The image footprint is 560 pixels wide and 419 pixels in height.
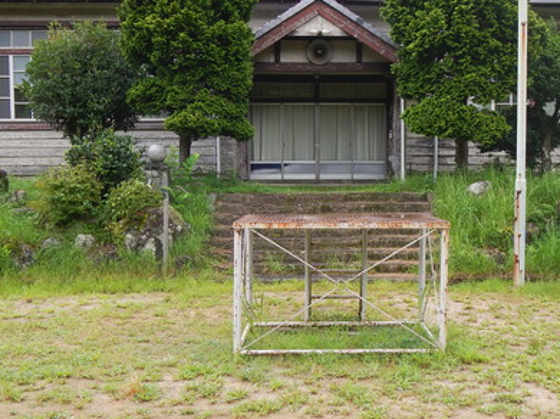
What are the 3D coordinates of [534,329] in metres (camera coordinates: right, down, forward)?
(2.50, 1.18, 6.50)

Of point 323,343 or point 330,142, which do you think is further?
point 330,142

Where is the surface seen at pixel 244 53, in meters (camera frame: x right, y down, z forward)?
(-0.58, -2.62, 11.59)

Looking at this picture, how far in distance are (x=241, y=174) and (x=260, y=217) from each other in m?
8.75

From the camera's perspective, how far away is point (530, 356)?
5.59 m

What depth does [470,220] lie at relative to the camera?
33.3 feet

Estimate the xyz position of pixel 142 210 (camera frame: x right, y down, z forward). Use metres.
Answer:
(-1.97, 0.01, 10.07)

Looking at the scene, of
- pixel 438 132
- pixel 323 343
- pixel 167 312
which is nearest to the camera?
pixel 323 343

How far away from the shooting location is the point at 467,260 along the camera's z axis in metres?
9.47

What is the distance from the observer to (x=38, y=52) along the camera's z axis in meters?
12.0

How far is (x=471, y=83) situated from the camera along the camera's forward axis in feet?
36.0

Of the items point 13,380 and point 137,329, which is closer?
point 13,380

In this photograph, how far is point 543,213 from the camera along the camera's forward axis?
9.94 meters

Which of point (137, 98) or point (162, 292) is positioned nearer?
point (162, 292)

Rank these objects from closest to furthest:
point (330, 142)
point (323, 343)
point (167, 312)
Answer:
point (323, 343), point (167, 312), point (330, 142)

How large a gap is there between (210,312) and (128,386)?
2625 mm

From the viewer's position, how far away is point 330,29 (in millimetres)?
12609

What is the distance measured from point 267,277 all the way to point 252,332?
306cm

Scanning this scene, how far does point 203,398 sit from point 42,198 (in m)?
6.35

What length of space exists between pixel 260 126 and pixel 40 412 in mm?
11338

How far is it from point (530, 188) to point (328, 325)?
554 cm

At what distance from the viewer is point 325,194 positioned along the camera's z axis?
37.9 feet

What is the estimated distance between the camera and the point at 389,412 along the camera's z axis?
436 cm
